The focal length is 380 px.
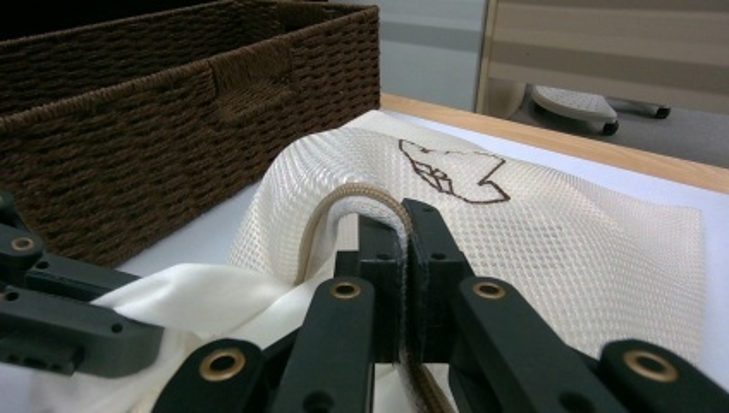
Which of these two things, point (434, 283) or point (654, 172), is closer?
point (434, 283)

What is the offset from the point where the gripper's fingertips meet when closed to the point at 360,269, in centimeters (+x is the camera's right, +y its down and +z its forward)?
(-1.0, 0.7, -3.3)

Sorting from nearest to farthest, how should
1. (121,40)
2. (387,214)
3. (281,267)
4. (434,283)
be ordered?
(434,283)
(387,214)
(281,267)
(121,40)

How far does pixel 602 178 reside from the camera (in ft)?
1.091

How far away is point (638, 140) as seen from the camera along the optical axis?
1552 millimetres

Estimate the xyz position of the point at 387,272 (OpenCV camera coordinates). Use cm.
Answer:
(0.5, 1.4, 7.9)

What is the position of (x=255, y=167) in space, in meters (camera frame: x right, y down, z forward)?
(-0.102, -0.036, 0.353)

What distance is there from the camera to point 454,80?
1.477 m

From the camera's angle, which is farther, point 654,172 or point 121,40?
point 121,40

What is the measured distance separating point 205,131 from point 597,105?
1833 millimetres

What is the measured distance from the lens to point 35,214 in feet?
0.753

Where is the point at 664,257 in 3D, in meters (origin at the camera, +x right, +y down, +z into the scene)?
(0.199, 0.034, 0.246)

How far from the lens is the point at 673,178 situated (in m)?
0.352

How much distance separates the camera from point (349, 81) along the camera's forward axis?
1.391 feet

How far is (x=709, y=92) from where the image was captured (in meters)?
1.067

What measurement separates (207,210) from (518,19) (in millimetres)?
1298

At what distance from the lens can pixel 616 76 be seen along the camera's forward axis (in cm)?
117.8

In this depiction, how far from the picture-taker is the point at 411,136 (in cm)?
40.9

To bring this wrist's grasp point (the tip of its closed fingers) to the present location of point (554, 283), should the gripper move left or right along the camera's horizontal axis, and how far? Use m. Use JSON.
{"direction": "right", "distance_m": 0.087}

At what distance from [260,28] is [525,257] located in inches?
20.18

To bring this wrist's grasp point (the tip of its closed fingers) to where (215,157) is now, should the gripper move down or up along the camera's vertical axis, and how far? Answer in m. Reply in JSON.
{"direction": "up", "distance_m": 0.048}

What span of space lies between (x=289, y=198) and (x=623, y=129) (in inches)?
75.13

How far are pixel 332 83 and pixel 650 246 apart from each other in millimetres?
319

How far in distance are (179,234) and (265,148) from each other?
110mm

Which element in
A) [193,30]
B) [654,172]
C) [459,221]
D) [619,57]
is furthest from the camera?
[619,57]

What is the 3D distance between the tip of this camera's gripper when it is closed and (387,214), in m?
0.017

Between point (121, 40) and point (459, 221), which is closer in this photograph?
point (459, 221)
